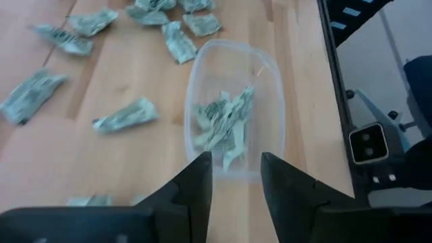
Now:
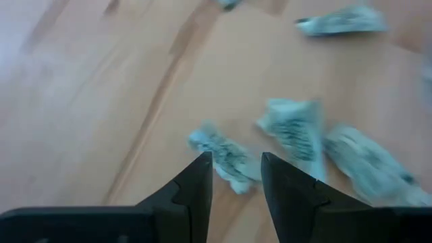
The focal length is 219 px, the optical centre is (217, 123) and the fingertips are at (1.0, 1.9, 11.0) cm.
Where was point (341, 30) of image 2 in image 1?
[124, 125]
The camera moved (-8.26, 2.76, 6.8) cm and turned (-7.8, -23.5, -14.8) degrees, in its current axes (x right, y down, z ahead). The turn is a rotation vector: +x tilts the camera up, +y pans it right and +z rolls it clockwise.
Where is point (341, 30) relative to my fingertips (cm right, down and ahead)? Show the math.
Same point in image 1: (124, 125)
Lens distortion: small
Without the rotation = (124, 125) rotated by (7.8, 23.5, 14.8) degrees = (224, 85)
Shift in x = 224 - 341 = -117 px
Pixels from centre = 224 - 217 = 7 px
Depth = (focal length * move right - pixels from centre * move ahead) / shift = (219 * (-8.26) - 7 * 6.8) / (-117) = (-1808.94 - 47.6) / (-117) = -1856.54 / (-117) = 15.9 cm
Right of the camera: about 9.1 cm
Down from the camera: about -6.9 cm
Offset = (right, down, depth) - fingertips = (9.1, -6.9, 15.9) - (1.0, 1.9, 11.0) = (8.1, -8.8, 4.9) cm
If I closed now, would that point be between the fingertips? no
